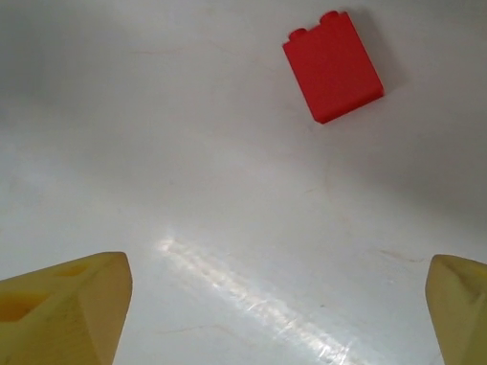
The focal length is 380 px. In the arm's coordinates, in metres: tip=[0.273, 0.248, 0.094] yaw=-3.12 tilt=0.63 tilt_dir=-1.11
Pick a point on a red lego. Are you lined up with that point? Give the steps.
Red lego: pixel (338, 79)
Spot straight below the gripper: (331, 228)
Offset right in the image: about 0.006 m
Offset up in the image: about 0.065 m
Image right, in the arm's axes = (cos(yaw), sin(yaw)) = (cos(-3.12), sin(-3.12)) = (-1.000, -0.022)
Image up, in the arm's axes = (-sin(yaw), cos(yaw)) = (0.022, -1.000)
Move = offset right * image right + offset up * image up = 0.006 * (-1.000, -0.022) + 0.065 * (0.022, -1.000) = (-0.005, -0.065) m
New position = tip + move = (0.273, 0.248) + (-0.005, -0.065) = (0.268, 0.183) m
Length of the move = sqrt((-0.005)^2 + (-0.065)^2) = 0.065 m
Lined up (within 0.02 m)? 0.065 >= 0.02, so no
